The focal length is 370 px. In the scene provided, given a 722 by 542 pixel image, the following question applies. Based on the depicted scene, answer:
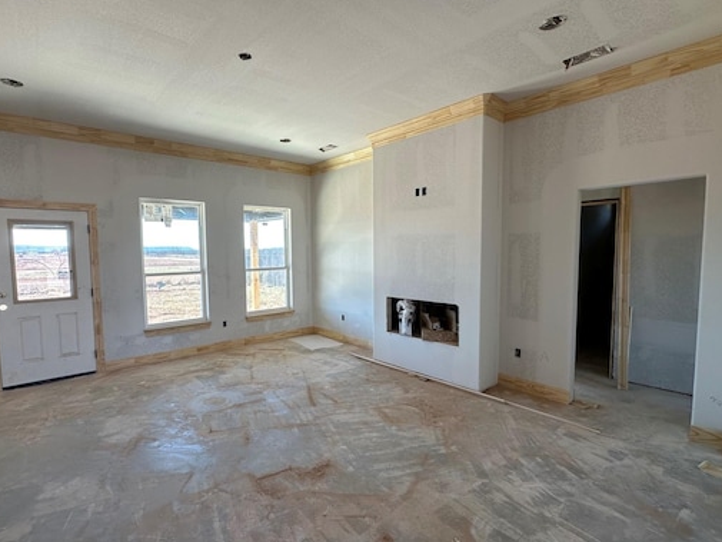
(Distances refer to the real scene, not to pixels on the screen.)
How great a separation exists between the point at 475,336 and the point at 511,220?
133 cm

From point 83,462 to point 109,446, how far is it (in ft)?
0.76

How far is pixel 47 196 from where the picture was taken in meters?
4.07

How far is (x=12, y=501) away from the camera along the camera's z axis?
2128 mm

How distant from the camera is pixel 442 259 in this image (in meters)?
4.33

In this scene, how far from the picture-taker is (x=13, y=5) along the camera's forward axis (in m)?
2.07

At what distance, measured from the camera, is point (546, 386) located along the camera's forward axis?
4007mm

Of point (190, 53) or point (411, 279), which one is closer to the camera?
point (190, 53)

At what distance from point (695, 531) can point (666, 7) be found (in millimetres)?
3123

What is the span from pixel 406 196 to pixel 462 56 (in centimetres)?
179

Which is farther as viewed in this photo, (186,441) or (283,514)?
(186,441)

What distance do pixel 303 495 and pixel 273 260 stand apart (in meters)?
4.57

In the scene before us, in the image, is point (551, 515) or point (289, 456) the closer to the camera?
point (551, 515)

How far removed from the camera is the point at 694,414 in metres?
3.21

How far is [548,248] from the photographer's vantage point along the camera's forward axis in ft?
13.1

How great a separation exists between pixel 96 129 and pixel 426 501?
5.33m

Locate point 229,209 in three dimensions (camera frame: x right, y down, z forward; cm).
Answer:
(-210, -96, 566)

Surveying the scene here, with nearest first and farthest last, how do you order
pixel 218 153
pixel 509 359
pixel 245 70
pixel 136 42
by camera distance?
pixel 136 42 < pixel 245 70 < pixel 509 359 < pixel 218 153

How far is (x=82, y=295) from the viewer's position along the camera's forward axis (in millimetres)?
4320

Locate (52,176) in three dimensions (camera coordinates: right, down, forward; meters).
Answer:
(-3.71, -1.13, 4.09)

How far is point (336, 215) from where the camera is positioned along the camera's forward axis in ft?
20.6

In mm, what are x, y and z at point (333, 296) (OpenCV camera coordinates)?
(-510, 458, 6432)

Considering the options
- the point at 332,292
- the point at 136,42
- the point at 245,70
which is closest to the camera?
the point at 136,42
